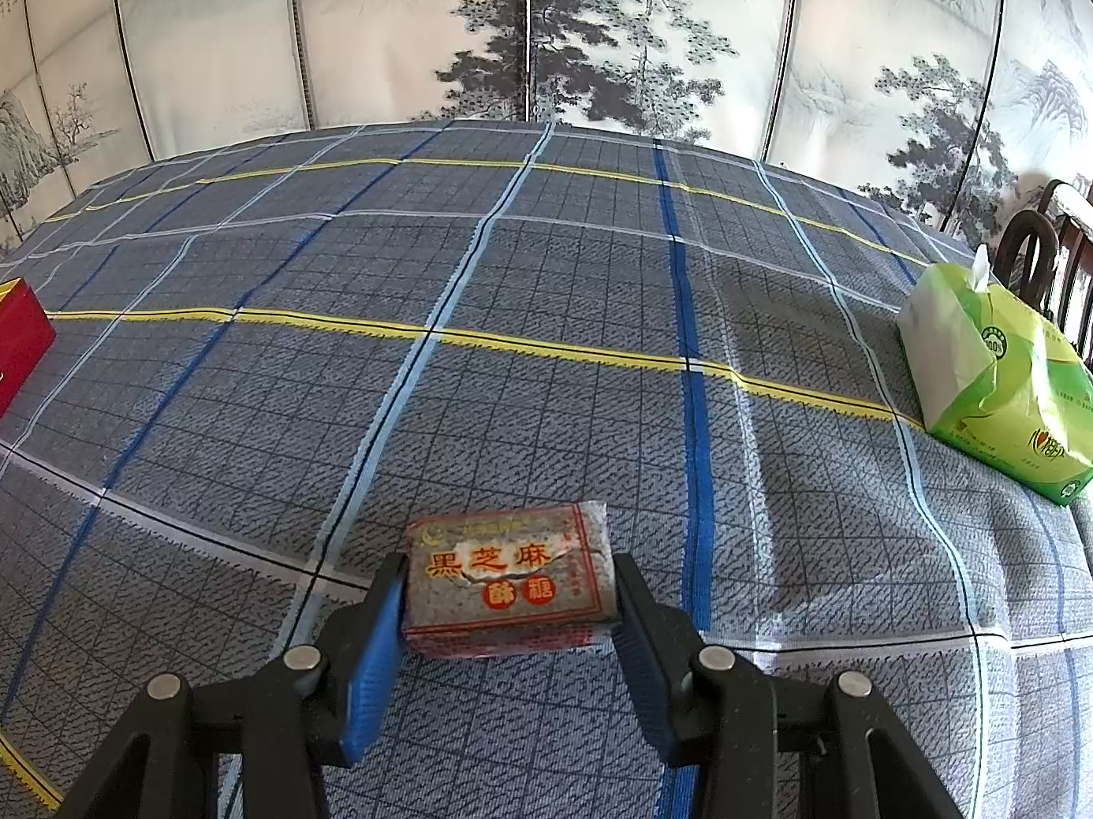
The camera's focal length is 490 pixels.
Set the gripper width for the sesame cake packet: how wide is it? [centimeters] Say it as you would aloud.
Answer:
five centimetres
Estimate the camera's range to the sesame cake packet. [centimeters] Say it as you would aloud.
Answer:
ten centimetres
